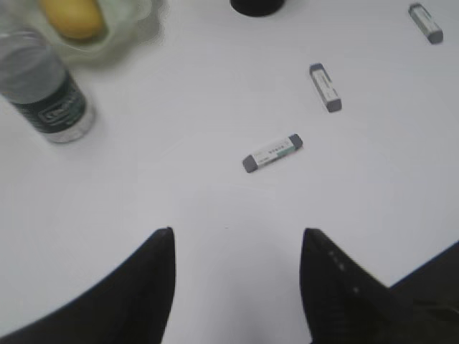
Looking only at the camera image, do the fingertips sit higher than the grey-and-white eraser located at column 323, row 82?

no

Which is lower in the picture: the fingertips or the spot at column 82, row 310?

the spot at column 82, row 310

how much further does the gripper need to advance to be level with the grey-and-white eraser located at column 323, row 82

304mm

